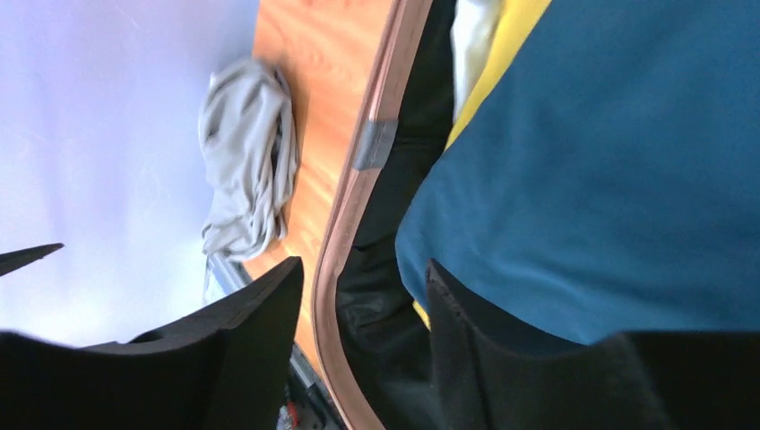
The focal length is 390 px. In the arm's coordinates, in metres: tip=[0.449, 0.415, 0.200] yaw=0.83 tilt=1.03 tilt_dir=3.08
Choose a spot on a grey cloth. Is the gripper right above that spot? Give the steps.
Grey cloth: pixel (249, 148)
Where the gripper would land: (476, 235)
Gap right in the picture ≈ -0.325 m
Gap up in the picture ≈ 0.053 m
Picture right, in the arm's axes = (cos(yaw), sin(yaw)) = (cos(0.83), sin(0.83)) = (0.675, 0.738)
Picture up, in the arm's axes = (-sin(yaw), cos(yaw)) = (-0.738, 0.675)
Move = gap right × picture right + gap up × picture up = -0.325 × (0.675, 0.738) + 0.053 × (-0.738, 0.675) = (-0.258, -0.204) m
New position = tip + move = (0.449, 0.415) + (-0.258, -0.204) = (0.191, 0.211) m
Length of the move = √((-0.258)² + (-0.204)²) = 0.329 m
Lined up (within 0.02 m)? 0.329 ≥ 0.02, so no
